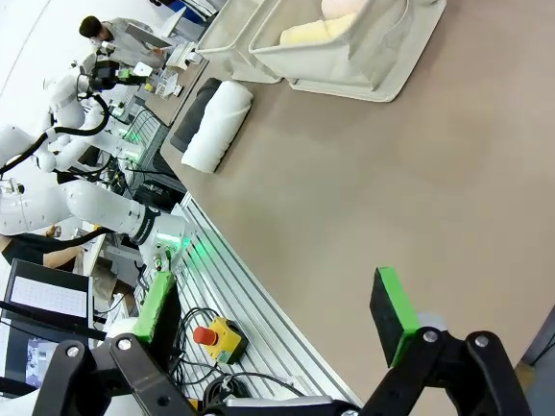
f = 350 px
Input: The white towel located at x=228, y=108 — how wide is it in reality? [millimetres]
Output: 83 millimetres
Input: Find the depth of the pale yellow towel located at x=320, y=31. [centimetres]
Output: 54.0 centimetres
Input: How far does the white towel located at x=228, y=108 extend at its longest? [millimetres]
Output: 207 millimetres
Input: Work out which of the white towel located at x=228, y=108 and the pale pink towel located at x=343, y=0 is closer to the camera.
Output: The pale pink towel
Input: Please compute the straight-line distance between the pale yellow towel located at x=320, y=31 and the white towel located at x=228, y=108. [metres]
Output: 0.276 metres
